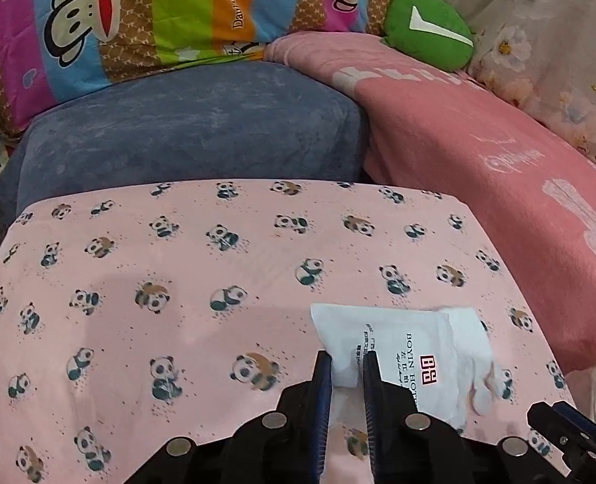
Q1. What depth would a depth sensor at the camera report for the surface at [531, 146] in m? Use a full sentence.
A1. The distance from the camera to the surface at [531, 146] is 0.567 metres.

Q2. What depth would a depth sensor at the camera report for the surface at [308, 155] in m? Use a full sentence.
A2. The distance from the camera to the surface at [308, 155] is 0.628 metres.

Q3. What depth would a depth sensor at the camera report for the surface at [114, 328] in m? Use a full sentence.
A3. The distance from the camera to the surface at [114, 328] is 0.229 metres.

